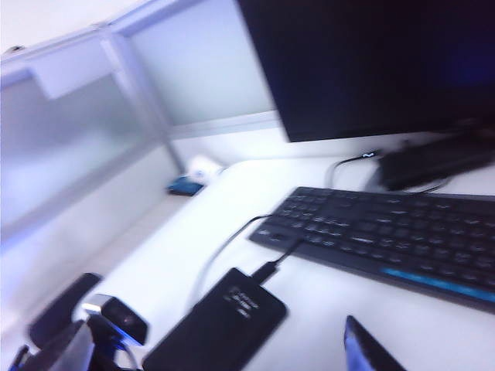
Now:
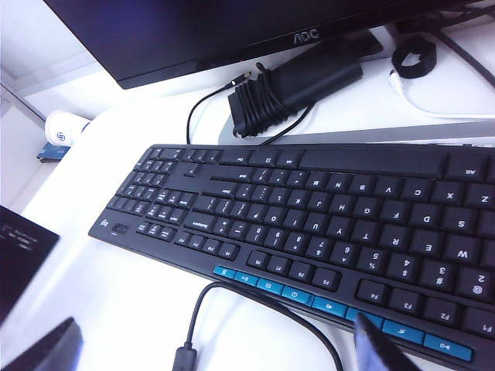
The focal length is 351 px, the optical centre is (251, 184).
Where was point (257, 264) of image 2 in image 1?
[427, 269]
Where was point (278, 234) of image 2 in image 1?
[444, 251]
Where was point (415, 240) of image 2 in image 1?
out of view
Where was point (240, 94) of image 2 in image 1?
[390, 159]
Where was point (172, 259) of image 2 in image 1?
[338, 261]
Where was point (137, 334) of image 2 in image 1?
[304, 312]
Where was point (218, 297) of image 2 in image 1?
[382, 294]
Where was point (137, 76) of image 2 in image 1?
[307, 132]
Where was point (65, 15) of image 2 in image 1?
[275, 82]
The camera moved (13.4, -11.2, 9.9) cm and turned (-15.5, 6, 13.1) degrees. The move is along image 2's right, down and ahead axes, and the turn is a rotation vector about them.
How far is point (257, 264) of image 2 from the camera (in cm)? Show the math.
Match in image 1: (427, 269)
Lens distortion: small
Without the rotation = (427, 269) rotated by (15.5, -6, -13.1) degrees = (384, 136)
Shift in y = 136 − 264 = -128 px
Pixels from centre = 136 − 184 = -48 px
Depth = (focal length × move down − pixels from centre × move ahead) ÷ shift = (351 × (-11.2) − (-48) × 9.9) ÷ (-128) = (-3931.2 − (-475.2)) ÷ (-128) = -3456 ÷ (-128) = 27.0 cm
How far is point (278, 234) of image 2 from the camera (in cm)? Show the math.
Match in image 1: (444, 251)
Lens distortion: small
Without the rotation = (444, 251) rotated by (15.5, -6, -13.1) degrees = (398, 116)
Shift in x = 398 − 278 = 120 px
Pixels from centre = 398 − 251 = 147 px
Depth = (focal length × move right − pixels from centre × move ahead) ÷ shift = (351 × 13.4 − 147 × 9.9) ÷ 120 = (4703.4 − 1455.3) ÷ 120 = 3248.1 ÷ 120 = 27.1 cm
